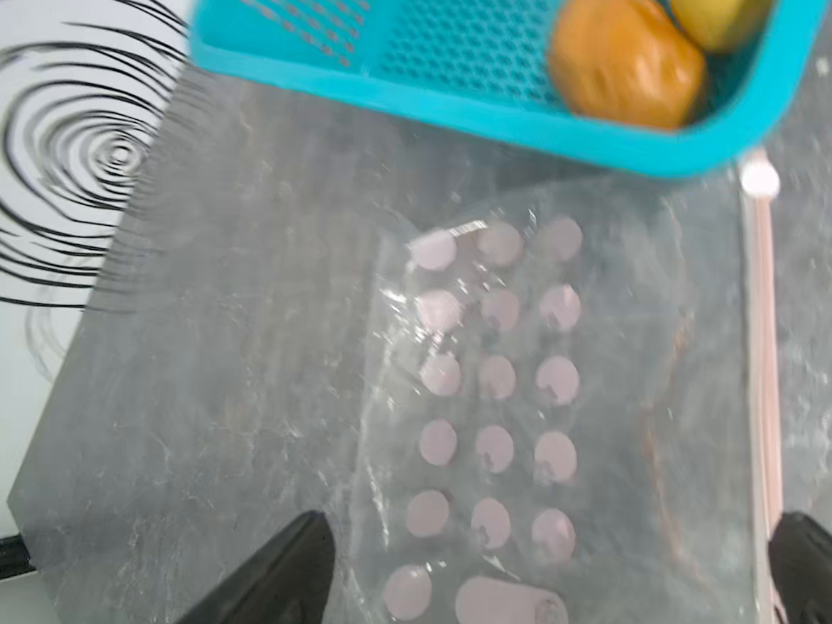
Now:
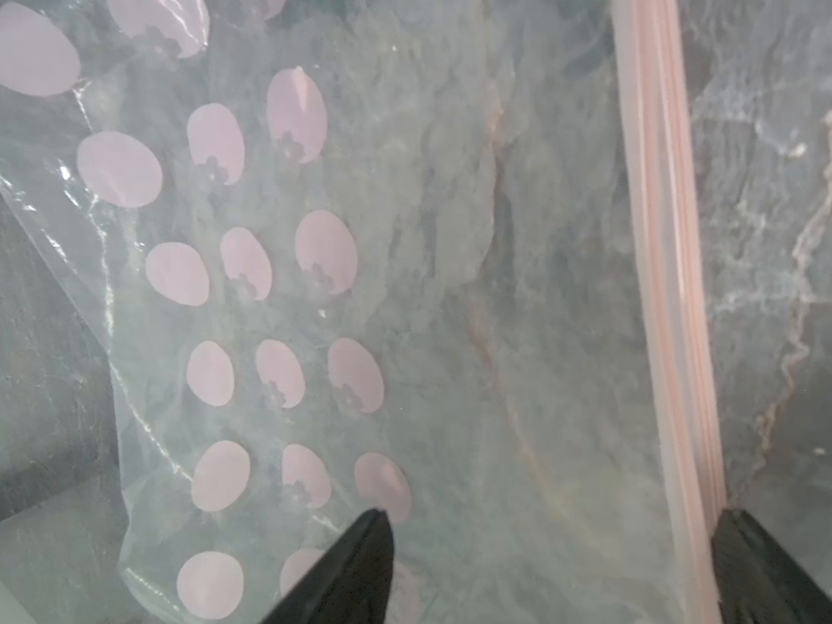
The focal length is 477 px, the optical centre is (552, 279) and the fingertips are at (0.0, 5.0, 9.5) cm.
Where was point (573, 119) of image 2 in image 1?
[722, 344]
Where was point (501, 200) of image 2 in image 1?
[675, 373]
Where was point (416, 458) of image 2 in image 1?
[586, 515]
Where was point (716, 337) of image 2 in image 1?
[784, 458]
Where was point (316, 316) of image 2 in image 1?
[536, 416]
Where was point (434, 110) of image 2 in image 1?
[646, 323]
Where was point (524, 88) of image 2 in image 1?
[697, 325]
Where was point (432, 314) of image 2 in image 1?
[619, 426]
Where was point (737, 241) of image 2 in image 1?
[796, 413]
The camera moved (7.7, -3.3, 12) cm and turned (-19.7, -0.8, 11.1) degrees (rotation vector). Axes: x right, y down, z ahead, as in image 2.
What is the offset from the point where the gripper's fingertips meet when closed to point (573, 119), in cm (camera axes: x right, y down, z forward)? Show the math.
In image 1: (722, 344)
Lens distortion: small
Corrected for the turn = (722, 344) rotated by (19.7, 0.8, -11.1) degrees = (727, 143)
Shift in x = 727 - 573 = 154 px
Pixels from centre = 727 - 552 = 175 px
Depth = (focal length * move right - pixels from centre * move ahead) / shift = (477 * 7.7 - 175 * 12) / 154 = (3672.9 - 2100) / 154 = 1572.9 / 154 = 10.2 cm
Right of the camera ≈ 0.4 cm
Down from the camera ≈ -3.2 cm
From the fingertips = (right, down, depth) - fingertips = (0.4, -3.2, 10.2) - (0.0, 5.0, 9.5) = (0.4, -8.2, 0.7) cm
Is that point where the fingertips would close? no
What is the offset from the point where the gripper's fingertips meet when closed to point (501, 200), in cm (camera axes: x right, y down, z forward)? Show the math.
In image 1: (675, 373)
Lens distortion: small
Corrected for the turn = (675, 373) rotated by (19.7, 0.8, -11.1) degrees = (682, 182)
Shift in x = 682 - 501 = 181 px
Pixels from centre = 682 - 552 = 130 px
Depth = (focal length * move right - pixels from centre * move ahead) / shift = (477 * 7.7 - 130 * 12) / 181 = (3672.9 - 1560) / 181 = 2112.9 / 181 = 11.7 cm
Right of the camera = (x - centre x) * depth / focal length = (501 - 552) * 11.7 / 477 = -1.3 cm
Down from the camera = (y - centre y) * depth / focal length = (200 - 279) * 11.7 / 477 = -1.9 cm
From the fingertips = (right, down, depth) - fingertips = (-1.3, -1.9, 11.7) - (0.0, 5.0, 9.5) = (-1.3, -6.9, 2.2) cm
Is that point where the fingertips would close? no
